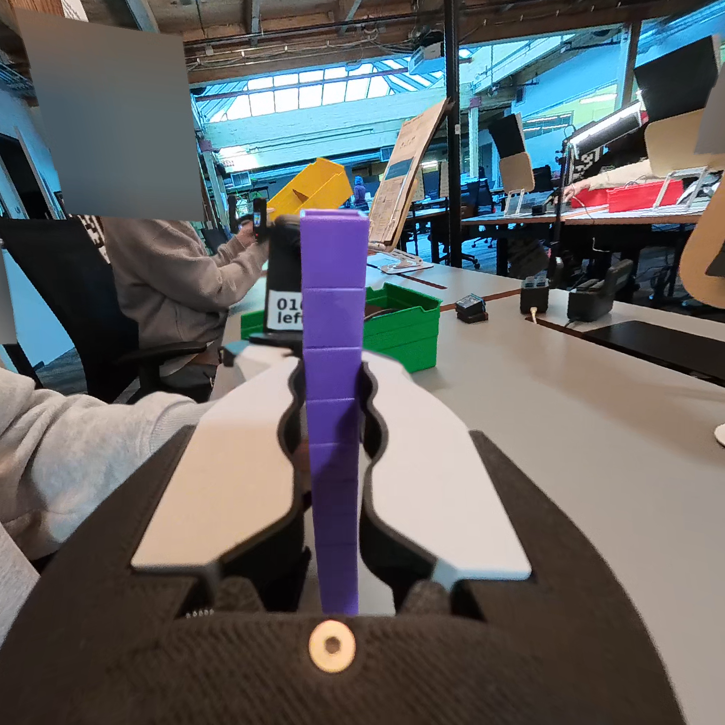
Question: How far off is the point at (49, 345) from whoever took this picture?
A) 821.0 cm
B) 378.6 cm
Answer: B

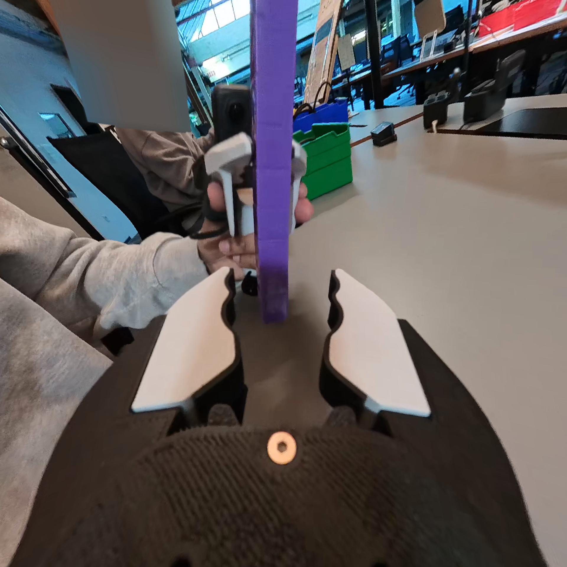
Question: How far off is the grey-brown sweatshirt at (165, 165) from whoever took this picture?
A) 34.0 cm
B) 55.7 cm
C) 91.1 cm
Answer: C

